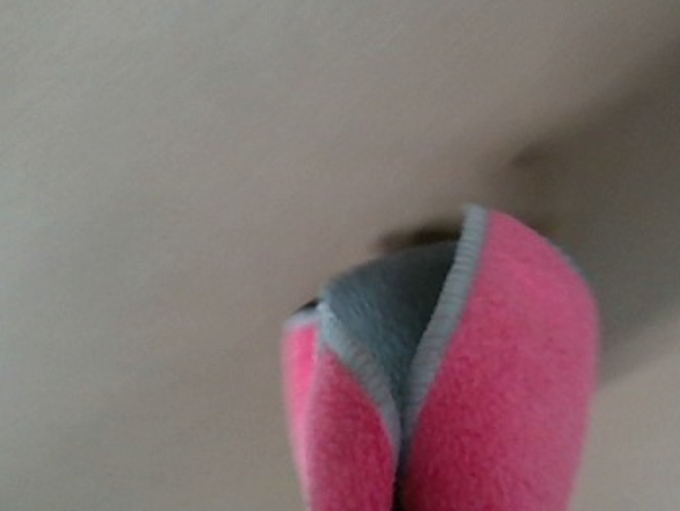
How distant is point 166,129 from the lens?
0.794 feet

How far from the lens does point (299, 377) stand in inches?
8.14

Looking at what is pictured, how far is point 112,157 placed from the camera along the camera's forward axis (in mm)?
252

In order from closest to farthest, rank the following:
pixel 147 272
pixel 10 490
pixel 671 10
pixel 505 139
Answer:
pixel 671 10 → pixel 505 139 → pixel 147 272 → pixel 10 490

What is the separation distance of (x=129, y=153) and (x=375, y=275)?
106 mm

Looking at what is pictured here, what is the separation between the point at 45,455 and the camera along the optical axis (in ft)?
1.136

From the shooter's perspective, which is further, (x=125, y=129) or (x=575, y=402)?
(x=125, y=129)

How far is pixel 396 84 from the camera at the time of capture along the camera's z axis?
0.715 feet

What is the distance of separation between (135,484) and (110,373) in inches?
2.65

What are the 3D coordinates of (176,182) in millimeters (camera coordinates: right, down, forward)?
(-53, -23, 251)

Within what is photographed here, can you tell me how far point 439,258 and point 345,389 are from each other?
64 mm

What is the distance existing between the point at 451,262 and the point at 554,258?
26 mm

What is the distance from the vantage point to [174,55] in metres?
0.228

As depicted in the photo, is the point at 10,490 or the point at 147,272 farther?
the point at 10,490

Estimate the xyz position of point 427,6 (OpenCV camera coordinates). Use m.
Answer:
(0.024, -0.067, 0.204)

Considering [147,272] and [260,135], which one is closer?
[260,135]

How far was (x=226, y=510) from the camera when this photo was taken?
1.119 feet

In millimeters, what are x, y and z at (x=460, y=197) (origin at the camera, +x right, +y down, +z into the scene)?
(38, -18, 232)

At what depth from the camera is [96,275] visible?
0.281 meters

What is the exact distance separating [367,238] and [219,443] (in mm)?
125

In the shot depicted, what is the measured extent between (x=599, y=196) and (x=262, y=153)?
4.09 inches

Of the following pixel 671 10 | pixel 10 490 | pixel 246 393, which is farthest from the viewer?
pixel 10 490

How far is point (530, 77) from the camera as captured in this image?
0.208 meters
